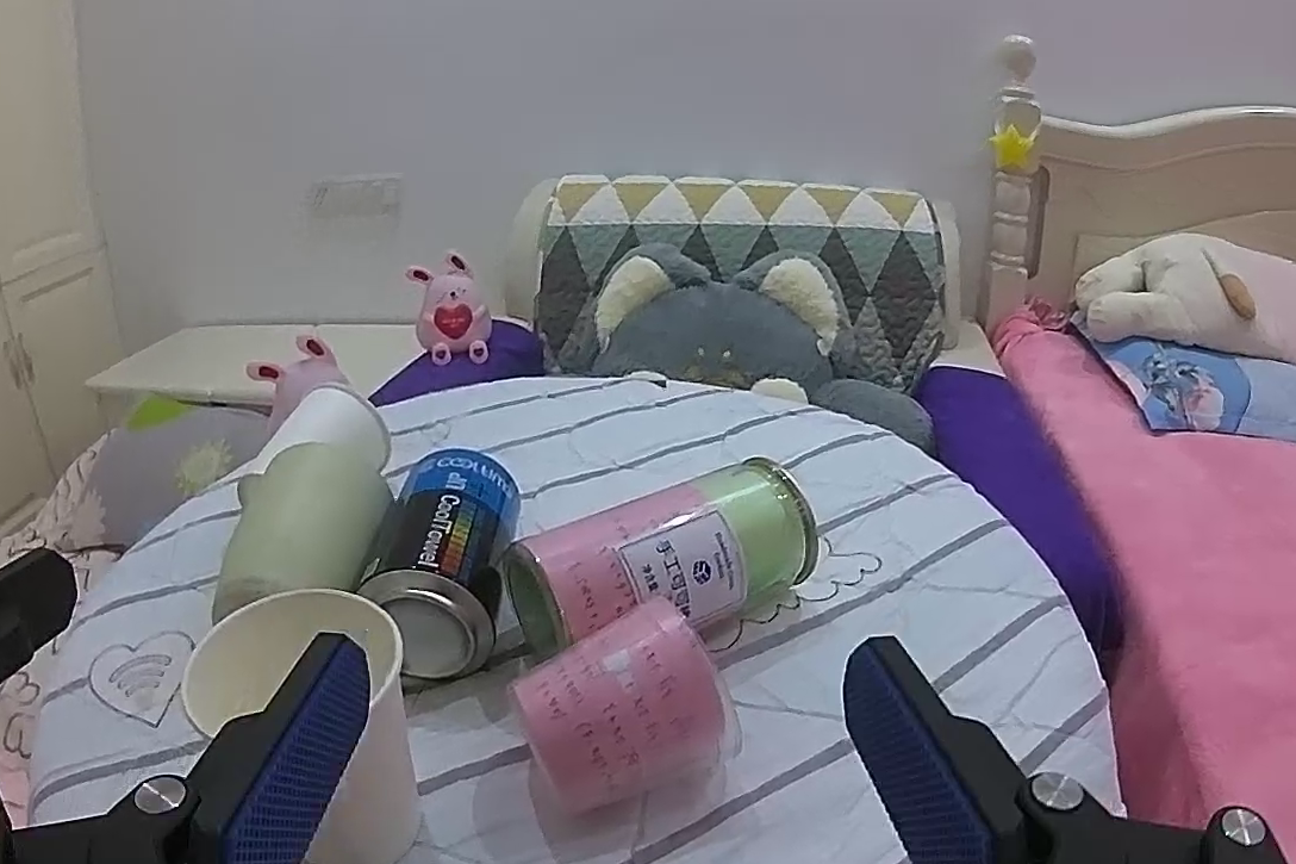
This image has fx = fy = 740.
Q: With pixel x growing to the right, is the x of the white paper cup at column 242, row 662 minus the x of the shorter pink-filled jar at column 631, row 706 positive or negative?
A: Negative
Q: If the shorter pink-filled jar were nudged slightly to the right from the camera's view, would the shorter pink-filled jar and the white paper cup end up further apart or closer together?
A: Further apart
